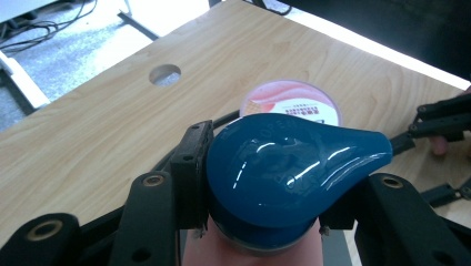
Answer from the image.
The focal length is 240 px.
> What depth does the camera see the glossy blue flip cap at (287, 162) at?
7.3 cm
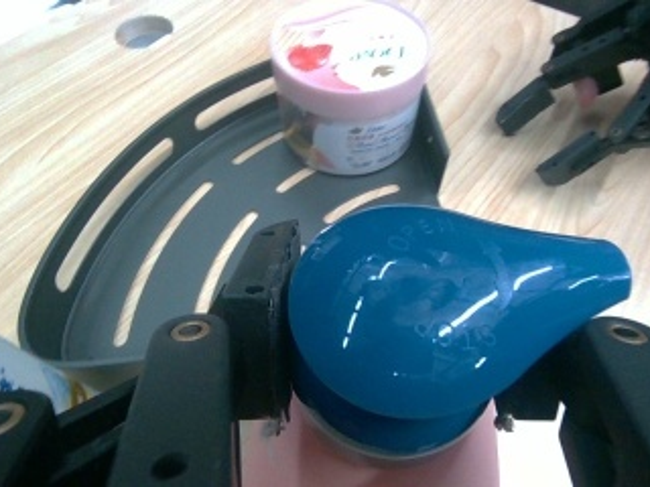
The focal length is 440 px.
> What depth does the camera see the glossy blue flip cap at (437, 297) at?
7.3 cm
